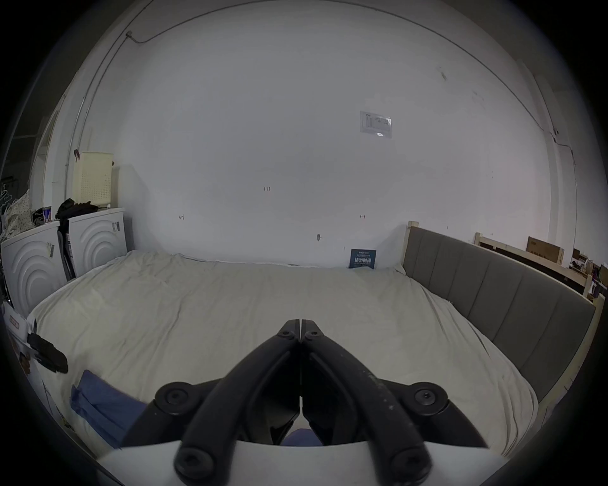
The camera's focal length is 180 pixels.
The distance between the lens and point (x=414, y=203) is 43 inches.
Point (x=182, y=140) has a depth from the camera of 38 inches.
A string stretched from point (x=286, y=267) to point (x=182, y=140) would measure 47 inches.
Seen from the camera, point (x=171, y=376) lies at a depth of 11 inches.
Point (x=300, y=271) is at a depth of 40 inches.
